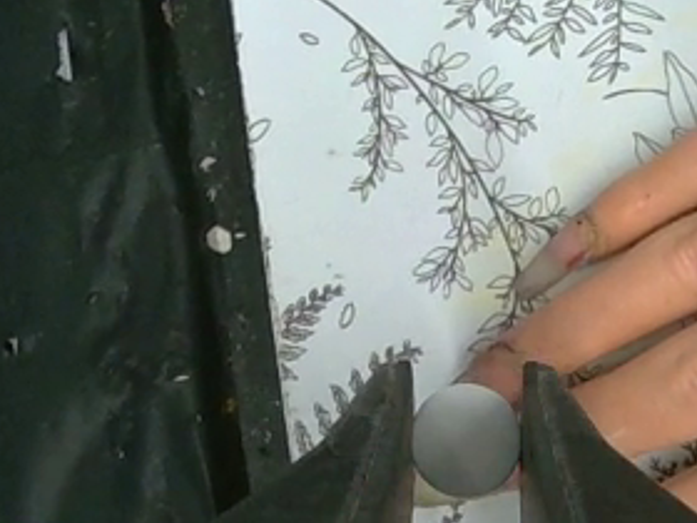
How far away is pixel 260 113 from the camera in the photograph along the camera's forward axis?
206mm

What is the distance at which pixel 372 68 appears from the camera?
201 mm

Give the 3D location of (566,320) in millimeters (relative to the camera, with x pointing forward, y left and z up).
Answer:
(170, -39, -10)

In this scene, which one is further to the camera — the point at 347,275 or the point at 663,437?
the point at 347,275

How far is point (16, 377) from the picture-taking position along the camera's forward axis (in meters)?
0.216

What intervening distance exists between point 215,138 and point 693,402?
0.376 feet

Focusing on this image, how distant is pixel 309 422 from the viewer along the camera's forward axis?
0.195 m

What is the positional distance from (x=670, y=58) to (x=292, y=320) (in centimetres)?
9.1

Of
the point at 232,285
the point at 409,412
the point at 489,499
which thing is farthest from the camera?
the point at 232,285

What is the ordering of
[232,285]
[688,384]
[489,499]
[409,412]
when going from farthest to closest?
[232,285] > [489,499] > [688,384] > [409,412]

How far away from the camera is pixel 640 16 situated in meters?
0.188

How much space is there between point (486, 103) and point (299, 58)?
0.040 meters

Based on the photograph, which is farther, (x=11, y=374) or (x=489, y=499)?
(x=11, y=374)

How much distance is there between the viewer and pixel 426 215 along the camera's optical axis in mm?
194

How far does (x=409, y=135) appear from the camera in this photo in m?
0.197

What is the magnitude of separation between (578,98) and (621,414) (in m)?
0.065

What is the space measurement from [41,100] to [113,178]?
0.025 metres

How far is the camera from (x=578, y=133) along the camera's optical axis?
7.40 inches

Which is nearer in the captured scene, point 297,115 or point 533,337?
point 533,337

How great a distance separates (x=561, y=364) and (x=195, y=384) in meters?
0.079

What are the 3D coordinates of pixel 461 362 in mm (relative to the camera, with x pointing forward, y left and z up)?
(189, -22, -20)

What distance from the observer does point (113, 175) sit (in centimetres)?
21.8

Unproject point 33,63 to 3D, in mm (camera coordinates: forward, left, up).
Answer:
(226, 69, 44)
